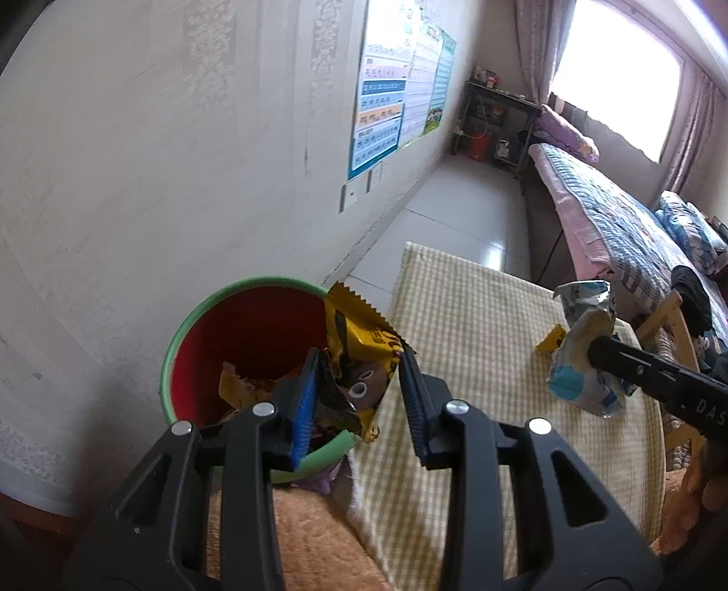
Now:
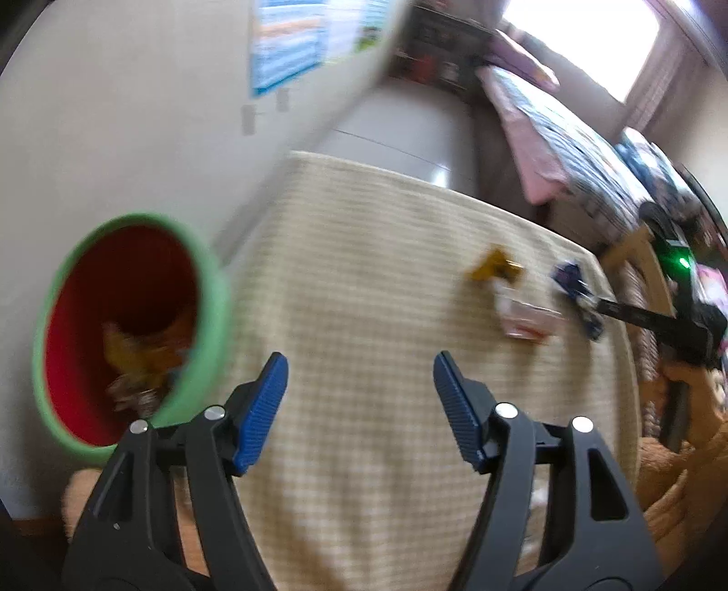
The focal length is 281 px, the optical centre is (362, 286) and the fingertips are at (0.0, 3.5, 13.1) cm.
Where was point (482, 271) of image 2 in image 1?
[549, 345]
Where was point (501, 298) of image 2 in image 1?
[561, 364]
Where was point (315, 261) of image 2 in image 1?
[432, 334]
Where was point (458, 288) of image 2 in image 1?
[532, 357]
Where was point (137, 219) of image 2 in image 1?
[274, 281]
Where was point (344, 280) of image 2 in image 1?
[452, 349]
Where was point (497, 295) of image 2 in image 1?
[558, 362]
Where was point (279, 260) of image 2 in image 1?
[407, 331]
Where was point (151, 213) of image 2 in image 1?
[283, 277]
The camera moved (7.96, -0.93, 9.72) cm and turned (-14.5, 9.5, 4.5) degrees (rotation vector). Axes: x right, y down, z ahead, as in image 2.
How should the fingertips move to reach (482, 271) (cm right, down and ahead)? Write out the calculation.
In image 1: (549, 345)
Lens distortion: too large to triangulate
Estimated depth ≈ 27.8 cm
Right of the camera ≈ 12.7 cm
Down from the camera ≈ -1.5 cm
Offset = (right, down, depth) - fingertips = (12.7, -1.5, 27.8) - (0.0, 3.5, 13.1) = (12.7, -5.0, 14.7) cm
Would closing now pinch that exact spot? no
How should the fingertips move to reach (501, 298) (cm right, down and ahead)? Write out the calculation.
In image 1: (561, 364)
Lens distortion: too large to triangulate
Estimated depth ≈ 25.6 cm
Right of the camera ≈ 13.9 cm
Down from the camera ≈ 1.2 cm
Offset = (right, down, depth) - fingertips = (13.9, 1.2, 25.6) - (0.0, 3.5, 13.1) = (13.9, -2.3, 12.5) cm
Would closing now pinch that exact spot? no
